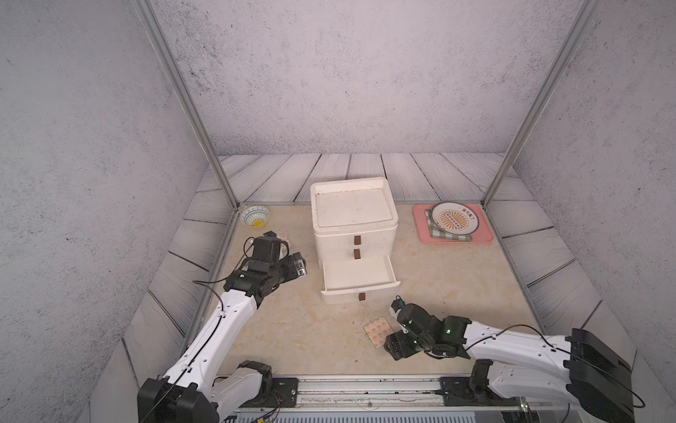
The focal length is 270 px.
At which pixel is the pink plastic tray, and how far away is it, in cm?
(421, 228), 113.2 cm
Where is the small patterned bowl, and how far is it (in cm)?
(255, 216), 117.2 cm
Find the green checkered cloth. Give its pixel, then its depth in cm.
(435, 231), 110.5 cm
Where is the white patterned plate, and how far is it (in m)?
(452, 218), 1.160 m
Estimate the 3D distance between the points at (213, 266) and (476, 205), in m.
1.186
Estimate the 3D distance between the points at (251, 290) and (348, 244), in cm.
39.4
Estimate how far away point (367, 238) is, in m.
0.865
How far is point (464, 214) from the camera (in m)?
1.171
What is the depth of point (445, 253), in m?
1.062
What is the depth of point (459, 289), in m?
0.959
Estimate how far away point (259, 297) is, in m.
0.557
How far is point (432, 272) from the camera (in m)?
1.005
